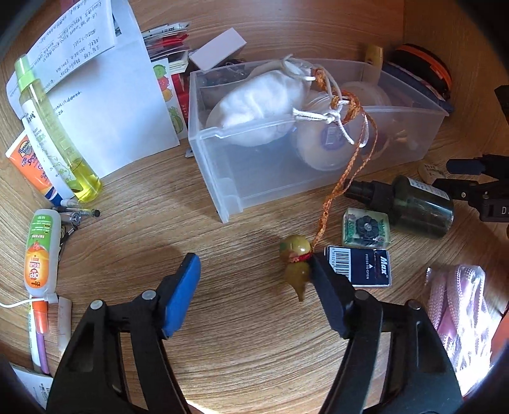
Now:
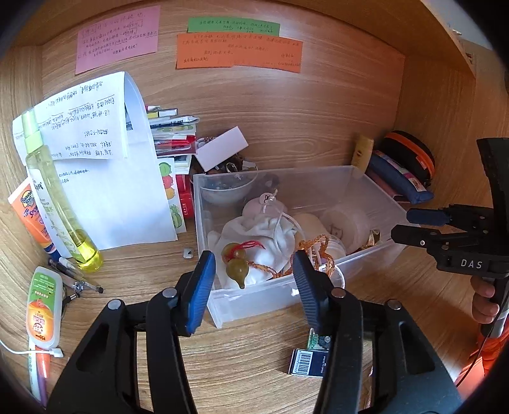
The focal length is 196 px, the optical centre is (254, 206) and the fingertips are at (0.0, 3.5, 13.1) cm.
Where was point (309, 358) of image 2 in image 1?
[348, 258]
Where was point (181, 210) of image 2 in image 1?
[181, 112]
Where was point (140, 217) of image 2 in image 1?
[137, 126]
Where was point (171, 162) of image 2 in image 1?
[165, 63]
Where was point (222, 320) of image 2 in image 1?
[229, 211]
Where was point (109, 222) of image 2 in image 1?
[106, 142]
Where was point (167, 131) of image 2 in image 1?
[158, 34]
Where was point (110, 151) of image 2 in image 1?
[98, 46]
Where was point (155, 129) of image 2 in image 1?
[147, 37]
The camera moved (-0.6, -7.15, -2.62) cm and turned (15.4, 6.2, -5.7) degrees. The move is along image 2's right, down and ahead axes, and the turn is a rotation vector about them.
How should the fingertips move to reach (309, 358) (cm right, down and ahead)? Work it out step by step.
In image 1: (348, 258)
Lens distortion: too large to triangulate
Depth ≈ 13.3 cm
Right of the camera ≈ 5.0 cm
Down from the camera ≈ 13.8 cm
Offset = (right, down, depth) − fingertips = (5.0, 13.8, 13.3) − (0.0, 3.5, 13.1) = (5.0, 10.3, 0.2) cm
Between the fingers? no
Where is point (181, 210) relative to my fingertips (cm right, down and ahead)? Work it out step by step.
In image 1: (181, 112)
Lens distortion: too large to triangulate
Depth ≈ 24.5 cm
Right of the camera ≈ -9.7 cm
Down from the camera ≈ 0.5 cm
Offset = (right, down, depth) − fingertips = (-9.7, 0.5, 24.5) − (0.0, 3.5, 13.1) = (-9.7, -3.0, 11.4) cm
Between the fingers? no
